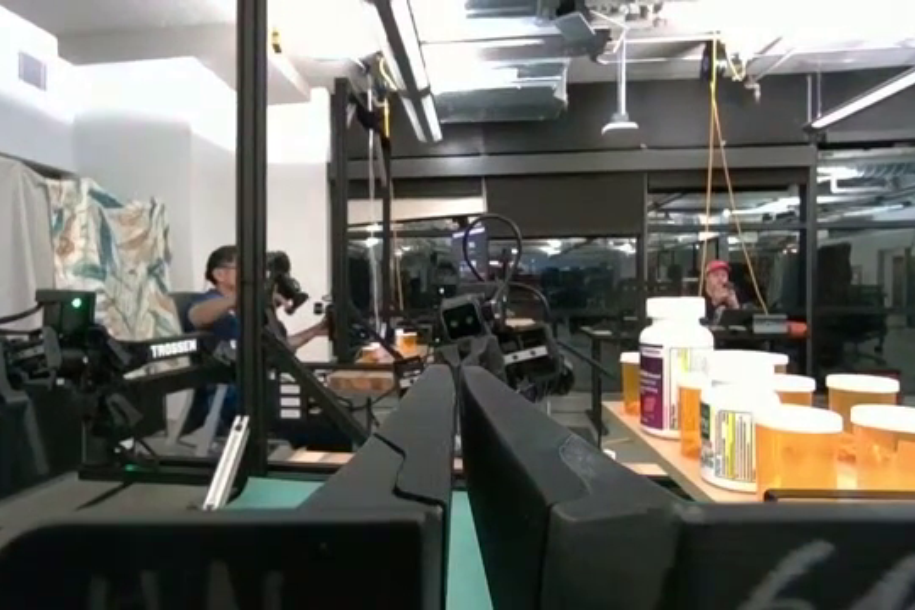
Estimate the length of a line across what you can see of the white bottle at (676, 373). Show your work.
True size ≈ 13.3 cm
Opposite edges: (676, 297), (676, 438)
Apparent size = 438 − 297 = 141 px
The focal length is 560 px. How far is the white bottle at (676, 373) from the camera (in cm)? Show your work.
Depth = focal length × true size ÷ apparent size = 560 × 13.3 ÷ 141 = 52.8 cm
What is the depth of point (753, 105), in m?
4.046
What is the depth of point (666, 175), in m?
4.180
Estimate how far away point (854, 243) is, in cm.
407.4
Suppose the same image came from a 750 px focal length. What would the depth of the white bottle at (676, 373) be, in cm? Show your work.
Depth = focal length × true size ÷ apparent size = 750 × 13.3 ÷ 141 = 70.7 cm
